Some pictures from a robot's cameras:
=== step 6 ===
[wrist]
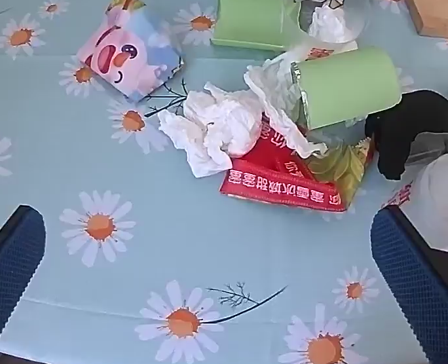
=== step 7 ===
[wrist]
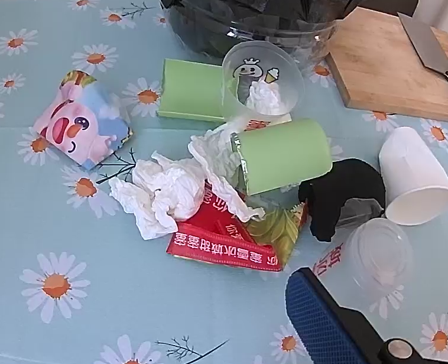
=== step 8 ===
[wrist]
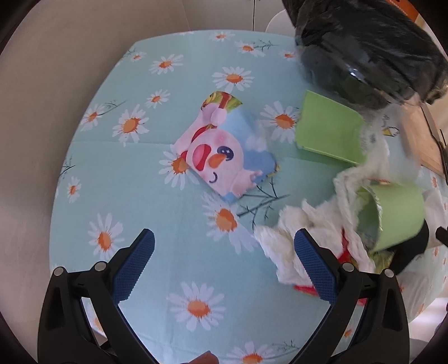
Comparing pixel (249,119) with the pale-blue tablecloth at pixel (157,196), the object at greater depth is the pale-blue tablecloth at pixel (157,196).
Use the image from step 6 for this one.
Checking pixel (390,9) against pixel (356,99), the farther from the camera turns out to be pixel (390,9).
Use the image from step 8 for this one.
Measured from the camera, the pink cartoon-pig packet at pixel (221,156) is 15.3 cm away.
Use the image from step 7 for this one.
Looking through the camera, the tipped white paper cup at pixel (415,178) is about 33.2 cm away.
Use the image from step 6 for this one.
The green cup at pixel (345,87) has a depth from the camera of 29.7 cm.
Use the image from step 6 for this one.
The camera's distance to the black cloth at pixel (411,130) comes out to 29.3 cm.
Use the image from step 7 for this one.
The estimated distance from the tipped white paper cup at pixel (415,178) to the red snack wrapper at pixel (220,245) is 20.9 cm.
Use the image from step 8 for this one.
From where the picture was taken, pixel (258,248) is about 15.5 cm away.
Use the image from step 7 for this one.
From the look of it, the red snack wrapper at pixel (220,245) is 29.2 cm from the camera.
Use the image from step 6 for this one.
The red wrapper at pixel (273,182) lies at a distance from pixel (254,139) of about 3.7 cm.
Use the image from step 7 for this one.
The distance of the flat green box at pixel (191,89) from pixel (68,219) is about 18.9 cm.
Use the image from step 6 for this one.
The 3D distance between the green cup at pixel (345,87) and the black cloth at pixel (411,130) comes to 6.4 cm.
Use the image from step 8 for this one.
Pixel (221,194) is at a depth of 16.2 cm.
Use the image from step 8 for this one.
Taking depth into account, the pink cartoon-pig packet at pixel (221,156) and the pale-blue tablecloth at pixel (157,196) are 8.1 cm apart.
